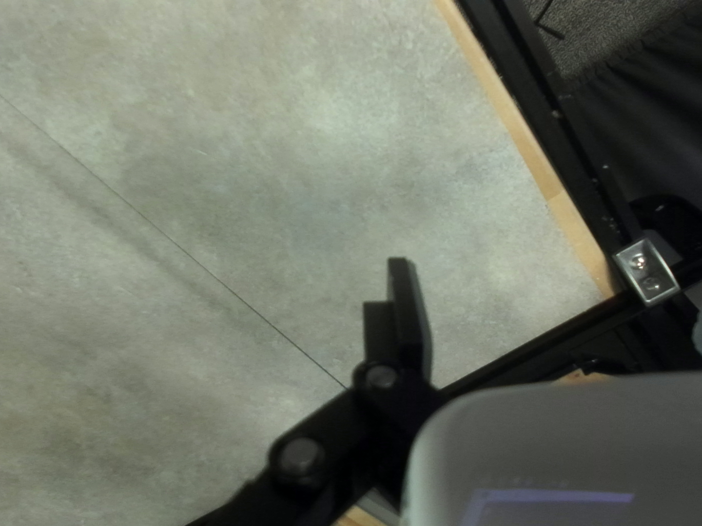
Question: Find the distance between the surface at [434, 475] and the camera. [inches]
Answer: ~2.8 inches

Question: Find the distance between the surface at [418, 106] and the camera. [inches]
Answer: ~9.1 inches

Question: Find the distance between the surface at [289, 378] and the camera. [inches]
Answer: ~12.9 inches

